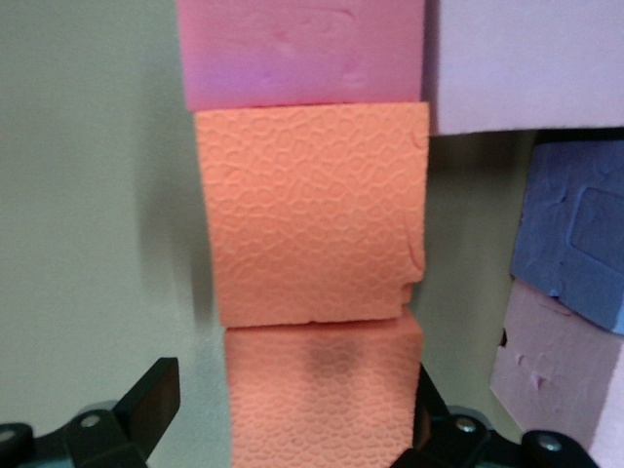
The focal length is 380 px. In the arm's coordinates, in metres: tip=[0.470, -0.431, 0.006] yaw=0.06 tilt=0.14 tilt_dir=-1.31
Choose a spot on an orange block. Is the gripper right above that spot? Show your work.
Orange block: at (315, 187)
Going straight down, the gripper lands at: (292, 362)
Gap right in the picture ≈ 0.010 m
Gap up in the picture ≈ 0.088 m
Picture right, in the arm's axes = (cos(yaw), sin(yaw)) = (cos(0.06), sin(0.06)) = (0.998, 0.060)
Picture up, in the arm's axes = (-sin(yaw), cos(yaw)) = (-0.060, 0.998)
Move = gap right * picture right + gap up * picture up = 0.010 * (0.998, 0.060) + 0.088 * (-0.060, 0.998) = (0.005, 0.088) m
New position = tip + move = (0.470, -0.431) + (0.005, 0.088) = (0.475, -0.343) m
Distance to move = sqrt(0.005^2 + 0.088^2) = 0.088 m
Lined up (within 0.02 m)? 0.088 >= 0.02, so no
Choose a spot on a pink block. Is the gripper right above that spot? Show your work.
Pink block: at (252, 53)
Going straight down, the gripper lands at: (292, 362)
Gap right in the picture ≈ -0.005 m
Gap up in the picture ≈ 0.121 m
Picture right, in the arm's axes = (cos(yaw), sin(yaw)) = (cos(0.06), sin(0.06)) = (0.998, 0.060)
Picture up, in the arm's axes = (-sin(yaw), cos(yaw)) = (-0.060, 0.998)
Move = gap right * picture right + gap up * picture up = -0.005 * (0.998, 0.060) + 0.121 * (-0.060, 0.998) = (-0.012, 0.120) m
New position = tip + move = (0.470, -0.431) + (-0.012, 0.120) = (0.458, -0.311) m
Distance to move = sqrt((-0.012)^2 + 0.120^2) = 0.121 m
Lined up (within 0.02 m)? 0.121 >= 0.02, so no
